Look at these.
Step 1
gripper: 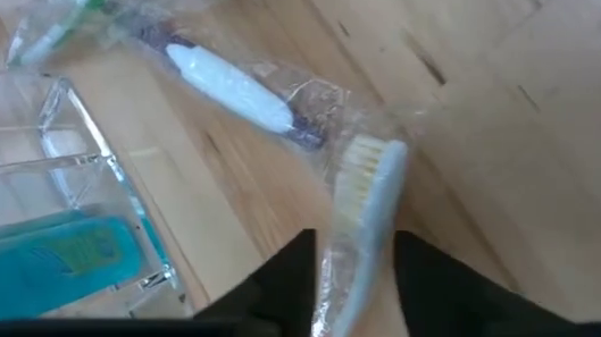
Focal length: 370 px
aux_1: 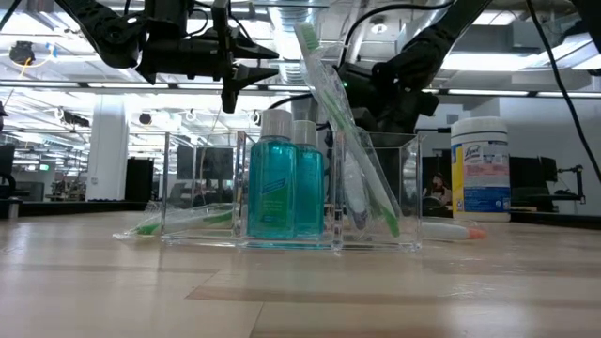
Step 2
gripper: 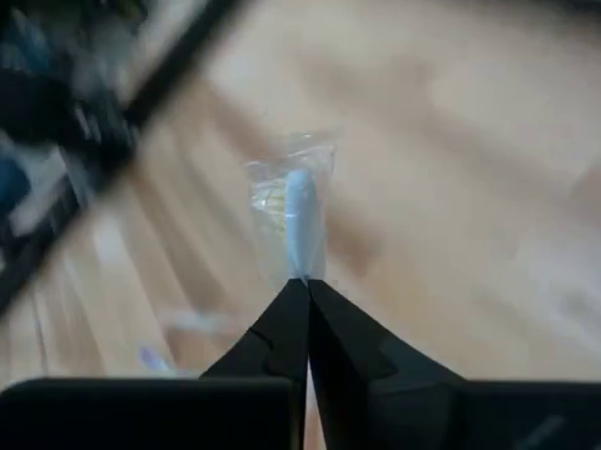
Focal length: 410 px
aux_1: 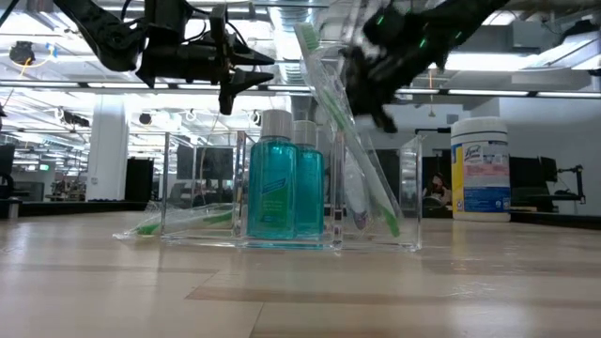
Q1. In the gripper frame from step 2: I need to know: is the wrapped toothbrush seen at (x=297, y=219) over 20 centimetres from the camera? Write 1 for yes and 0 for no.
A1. 0

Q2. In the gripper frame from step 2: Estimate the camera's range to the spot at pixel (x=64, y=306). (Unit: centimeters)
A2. 49.5

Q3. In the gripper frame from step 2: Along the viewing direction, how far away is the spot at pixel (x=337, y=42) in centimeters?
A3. 39.5

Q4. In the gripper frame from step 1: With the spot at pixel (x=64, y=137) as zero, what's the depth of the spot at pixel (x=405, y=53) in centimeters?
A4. -12.3

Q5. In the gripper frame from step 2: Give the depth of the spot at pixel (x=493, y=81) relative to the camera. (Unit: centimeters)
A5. 29.7

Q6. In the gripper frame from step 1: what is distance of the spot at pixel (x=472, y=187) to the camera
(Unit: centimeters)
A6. 9.6

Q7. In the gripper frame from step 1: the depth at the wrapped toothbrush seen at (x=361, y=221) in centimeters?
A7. 10.2

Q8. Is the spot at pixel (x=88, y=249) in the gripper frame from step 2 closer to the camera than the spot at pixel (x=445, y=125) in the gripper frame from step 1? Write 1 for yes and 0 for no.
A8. 0

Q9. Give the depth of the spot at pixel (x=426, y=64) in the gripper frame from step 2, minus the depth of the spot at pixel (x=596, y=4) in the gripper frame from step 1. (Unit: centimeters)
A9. 25.7

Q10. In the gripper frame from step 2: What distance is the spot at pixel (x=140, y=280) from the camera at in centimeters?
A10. 43.1

